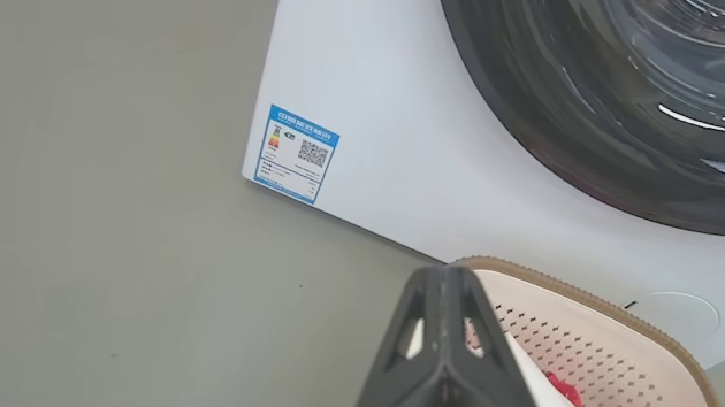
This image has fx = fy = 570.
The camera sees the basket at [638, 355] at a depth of 19.5 in.
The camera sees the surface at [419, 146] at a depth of 20.5 in.
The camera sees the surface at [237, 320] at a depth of 21.2 in.
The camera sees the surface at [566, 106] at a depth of 16.1 in.
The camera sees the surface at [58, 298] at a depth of 20.2 in.
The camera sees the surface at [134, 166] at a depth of 24.0 in.
